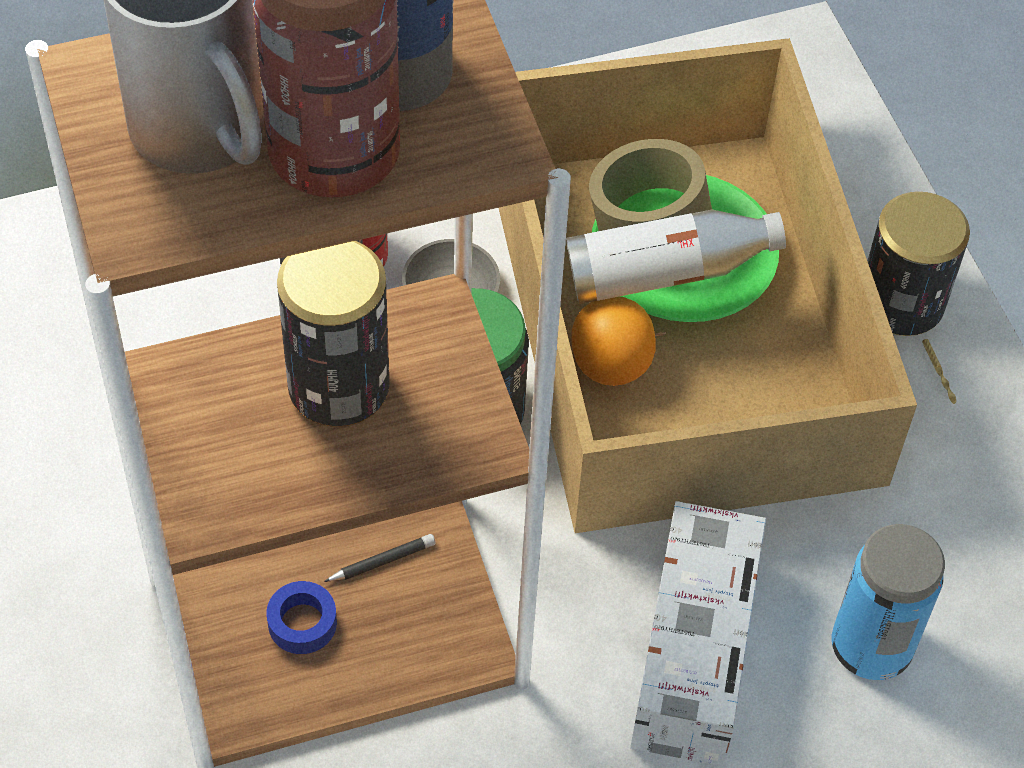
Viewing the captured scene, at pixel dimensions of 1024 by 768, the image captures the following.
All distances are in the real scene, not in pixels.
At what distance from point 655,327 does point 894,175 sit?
0.916 ft

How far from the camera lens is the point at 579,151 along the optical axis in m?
1.897

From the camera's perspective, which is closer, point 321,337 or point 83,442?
point 321,337

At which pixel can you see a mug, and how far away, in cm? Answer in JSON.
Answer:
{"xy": [189, 81], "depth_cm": 106.0}

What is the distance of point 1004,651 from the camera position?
5.426 ft

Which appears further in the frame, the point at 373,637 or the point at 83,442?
the point at 83,442

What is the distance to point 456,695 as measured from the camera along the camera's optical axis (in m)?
1.611

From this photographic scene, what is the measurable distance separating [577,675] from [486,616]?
83 mm

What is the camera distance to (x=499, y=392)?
1.402 meters

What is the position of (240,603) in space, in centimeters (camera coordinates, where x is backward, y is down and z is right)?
(-164.2, 16.8, -20.8)

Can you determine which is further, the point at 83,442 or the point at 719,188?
the point at 719,188

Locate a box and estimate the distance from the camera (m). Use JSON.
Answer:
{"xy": [699, 634], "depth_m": 1.577}

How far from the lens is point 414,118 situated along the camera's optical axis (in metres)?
1.144

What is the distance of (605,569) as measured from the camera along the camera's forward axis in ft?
5.524

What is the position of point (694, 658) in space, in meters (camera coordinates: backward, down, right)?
(-1.566, 0.200, 0.133)

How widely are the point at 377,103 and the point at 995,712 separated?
810mm

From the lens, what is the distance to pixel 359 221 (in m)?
1.104

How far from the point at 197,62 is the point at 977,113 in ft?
6.786

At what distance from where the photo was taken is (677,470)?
164.8cm
